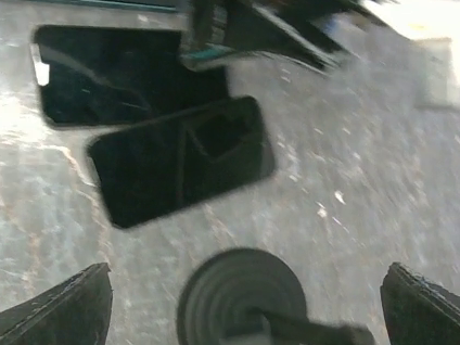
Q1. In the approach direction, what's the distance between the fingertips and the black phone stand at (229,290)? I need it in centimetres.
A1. Estimated 10.5 cm.

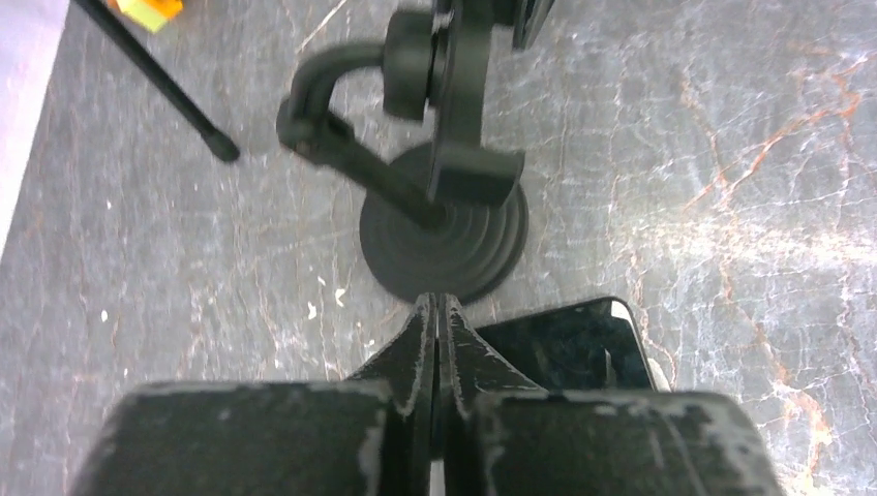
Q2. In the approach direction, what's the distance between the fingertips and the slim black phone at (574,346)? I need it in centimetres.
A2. Estimated 3.9 cm.

